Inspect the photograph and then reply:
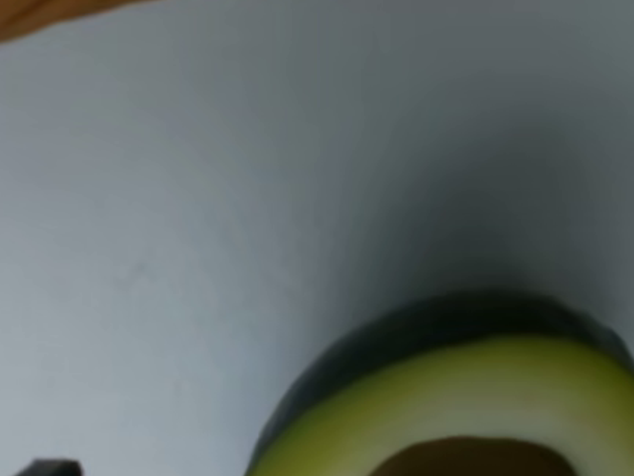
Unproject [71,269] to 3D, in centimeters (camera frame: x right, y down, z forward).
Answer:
(-4.6, 0.6, 17.0)

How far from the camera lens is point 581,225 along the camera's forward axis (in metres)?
0.153

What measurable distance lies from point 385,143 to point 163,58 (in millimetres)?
41

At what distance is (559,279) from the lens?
0.512ft

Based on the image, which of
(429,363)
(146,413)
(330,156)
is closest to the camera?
(429,363)

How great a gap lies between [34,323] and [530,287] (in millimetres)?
95

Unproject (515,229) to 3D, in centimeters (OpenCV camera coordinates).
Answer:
(3.5, -0.1, 15.5)

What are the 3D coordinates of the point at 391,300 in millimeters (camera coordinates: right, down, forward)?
(14, 11, 162)

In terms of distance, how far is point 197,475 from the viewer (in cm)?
18.1

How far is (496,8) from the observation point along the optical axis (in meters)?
0.144

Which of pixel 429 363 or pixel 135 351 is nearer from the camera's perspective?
pixel 429 363

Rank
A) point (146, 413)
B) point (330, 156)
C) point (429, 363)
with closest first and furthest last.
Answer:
point (429, 363) → point (330, 156) → point (146, 413)

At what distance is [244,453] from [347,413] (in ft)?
0.184

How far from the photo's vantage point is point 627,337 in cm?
15.8

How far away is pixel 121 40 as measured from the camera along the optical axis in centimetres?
15.5

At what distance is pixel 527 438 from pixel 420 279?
0.134 feet

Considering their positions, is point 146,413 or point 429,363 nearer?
point 429,363

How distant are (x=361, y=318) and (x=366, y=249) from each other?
14 mm

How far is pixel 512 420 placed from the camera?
4.98 inches

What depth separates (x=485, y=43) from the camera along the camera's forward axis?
146 mm

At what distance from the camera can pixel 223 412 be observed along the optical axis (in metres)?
0.175

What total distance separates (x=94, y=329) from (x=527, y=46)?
96 millimetres
